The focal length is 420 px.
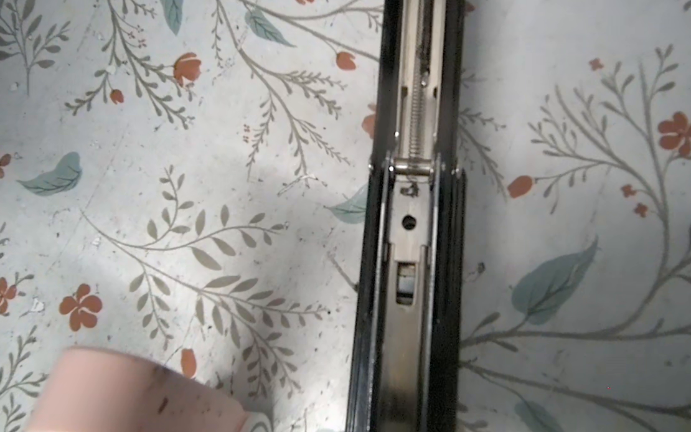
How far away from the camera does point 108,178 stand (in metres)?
0.171

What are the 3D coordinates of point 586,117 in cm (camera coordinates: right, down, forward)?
(7.9, -3.0, 13.0)

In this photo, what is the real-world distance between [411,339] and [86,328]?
128 millimetres

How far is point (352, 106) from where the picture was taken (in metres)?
0.150

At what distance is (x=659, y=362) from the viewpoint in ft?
0.389

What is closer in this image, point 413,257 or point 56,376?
point 56,376

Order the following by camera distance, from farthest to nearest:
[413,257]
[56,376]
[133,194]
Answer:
[133,194] > [413,257] > [56,376]

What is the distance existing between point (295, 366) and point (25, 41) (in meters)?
0.167

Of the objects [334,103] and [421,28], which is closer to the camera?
[421,28]

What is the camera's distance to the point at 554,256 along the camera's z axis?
0.129 m

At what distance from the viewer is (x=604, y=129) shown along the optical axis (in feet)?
0.421

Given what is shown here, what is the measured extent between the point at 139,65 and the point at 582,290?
179mm

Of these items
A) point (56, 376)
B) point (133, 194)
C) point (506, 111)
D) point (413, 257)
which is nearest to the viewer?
point (56, 376)

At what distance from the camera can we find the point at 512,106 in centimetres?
13.6

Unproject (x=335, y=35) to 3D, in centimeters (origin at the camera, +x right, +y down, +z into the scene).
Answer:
(-0.3, -6.1, 15.4)

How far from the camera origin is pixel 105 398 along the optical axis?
0.086 metres

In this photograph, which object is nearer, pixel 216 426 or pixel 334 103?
pixel 216 426

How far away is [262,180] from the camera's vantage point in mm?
156

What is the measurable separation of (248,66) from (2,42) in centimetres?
11.1

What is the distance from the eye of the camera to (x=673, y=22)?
0.126 m

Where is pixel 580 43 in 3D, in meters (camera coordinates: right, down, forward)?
(0.078, -0.054, 0.132)

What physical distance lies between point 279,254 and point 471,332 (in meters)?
0.070

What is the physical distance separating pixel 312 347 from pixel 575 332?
8.6 cm
